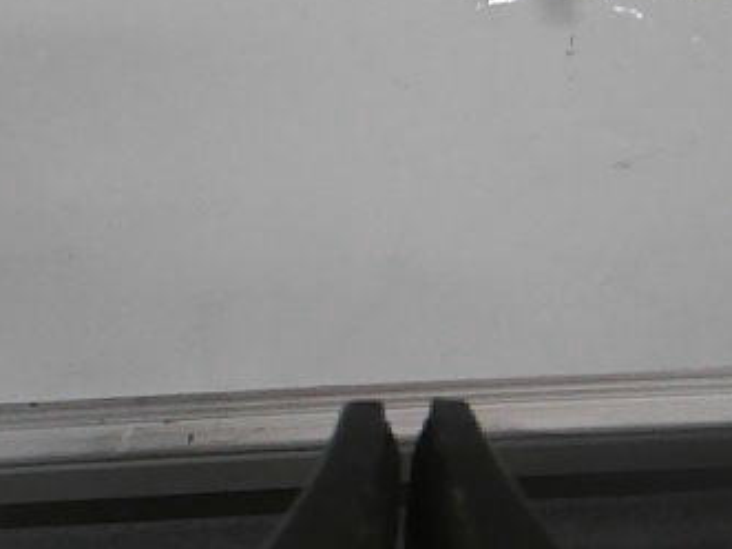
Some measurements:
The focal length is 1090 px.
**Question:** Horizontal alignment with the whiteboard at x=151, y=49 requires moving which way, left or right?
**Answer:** Left.

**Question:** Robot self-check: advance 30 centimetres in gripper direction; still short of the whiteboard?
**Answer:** No.

